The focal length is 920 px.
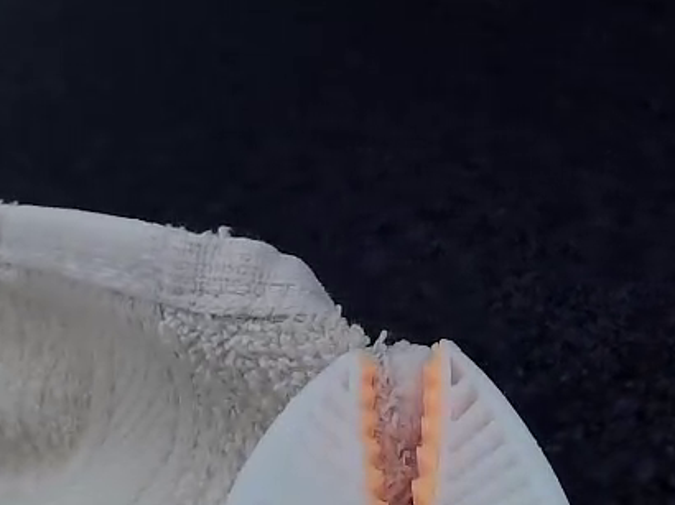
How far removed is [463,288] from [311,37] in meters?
0.109

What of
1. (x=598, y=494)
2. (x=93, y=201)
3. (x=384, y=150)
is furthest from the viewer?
(x=93, y=201)

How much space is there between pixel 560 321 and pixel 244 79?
0.431 feet

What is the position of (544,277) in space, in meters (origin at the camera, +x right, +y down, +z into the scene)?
(0.047, 0.006, 0.206)

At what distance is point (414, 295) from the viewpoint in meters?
0.214

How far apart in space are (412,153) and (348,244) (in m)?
0.031

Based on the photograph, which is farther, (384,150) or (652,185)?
(384,150)

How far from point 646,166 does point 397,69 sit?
0.081 m

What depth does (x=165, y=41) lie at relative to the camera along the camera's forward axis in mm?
304

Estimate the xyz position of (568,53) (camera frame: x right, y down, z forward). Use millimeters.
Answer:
(64, -55, 242)

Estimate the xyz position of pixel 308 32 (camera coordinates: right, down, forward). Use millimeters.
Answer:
(-9, -69, 281)

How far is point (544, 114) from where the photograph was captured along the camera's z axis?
23.3cm

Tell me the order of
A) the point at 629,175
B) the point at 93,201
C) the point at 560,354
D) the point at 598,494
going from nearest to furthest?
the point at 598,494 → the point at 560,354 → the point at 629,175 → the point at 93,201

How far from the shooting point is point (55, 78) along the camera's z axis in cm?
31.6

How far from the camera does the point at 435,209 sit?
22.6 cm

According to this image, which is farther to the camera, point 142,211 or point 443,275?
point 142,211

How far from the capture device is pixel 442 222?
0.223 m

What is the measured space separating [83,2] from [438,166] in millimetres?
185

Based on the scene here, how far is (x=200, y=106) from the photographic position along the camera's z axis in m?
0.278

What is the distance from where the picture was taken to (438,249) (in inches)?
8.64

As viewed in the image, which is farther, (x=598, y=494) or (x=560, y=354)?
(x=560, y=354)

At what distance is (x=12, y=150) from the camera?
0.982 feet

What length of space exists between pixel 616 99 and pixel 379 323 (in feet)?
0.282
